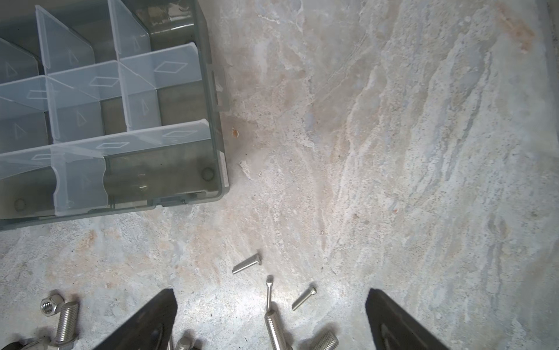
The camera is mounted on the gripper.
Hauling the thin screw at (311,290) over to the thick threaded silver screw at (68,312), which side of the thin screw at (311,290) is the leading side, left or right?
left
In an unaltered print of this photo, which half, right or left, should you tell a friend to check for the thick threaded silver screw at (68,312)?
left
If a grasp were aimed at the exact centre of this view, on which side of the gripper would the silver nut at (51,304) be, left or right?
left
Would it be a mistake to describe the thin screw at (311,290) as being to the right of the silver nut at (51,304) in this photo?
no
